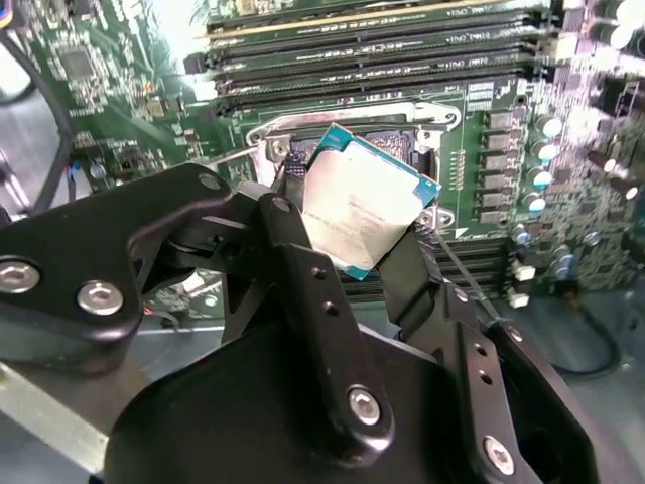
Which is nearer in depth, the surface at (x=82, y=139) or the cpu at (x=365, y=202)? The cpu at (x=365, y=202), by the look of it.
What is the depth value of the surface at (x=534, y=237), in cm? Roughly 22.3cm.
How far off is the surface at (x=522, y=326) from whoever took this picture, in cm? Around 23.2cm.
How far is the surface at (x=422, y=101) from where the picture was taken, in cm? It's roughly 18.1cm from the lens.
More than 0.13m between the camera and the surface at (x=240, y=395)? no
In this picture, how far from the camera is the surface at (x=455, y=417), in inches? Approximately 2.9in.
